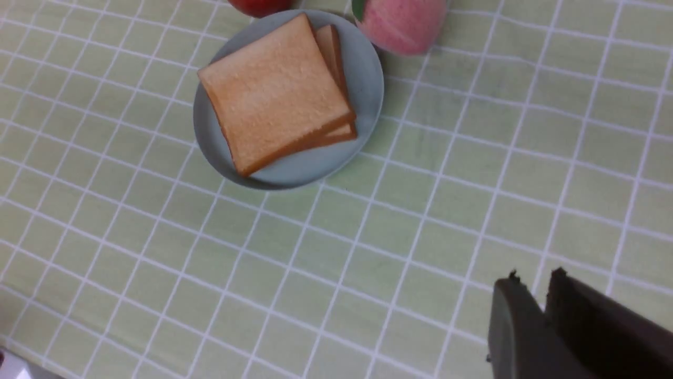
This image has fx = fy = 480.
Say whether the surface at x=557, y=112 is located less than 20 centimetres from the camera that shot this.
no
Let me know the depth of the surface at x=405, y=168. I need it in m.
around 0.415 metres
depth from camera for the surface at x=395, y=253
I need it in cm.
around 39.6 centimetres
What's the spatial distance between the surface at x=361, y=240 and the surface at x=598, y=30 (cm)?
around 26.7 centimetres
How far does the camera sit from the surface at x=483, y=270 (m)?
around 0.374 metres
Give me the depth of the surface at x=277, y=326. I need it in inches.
around 15.9 inches
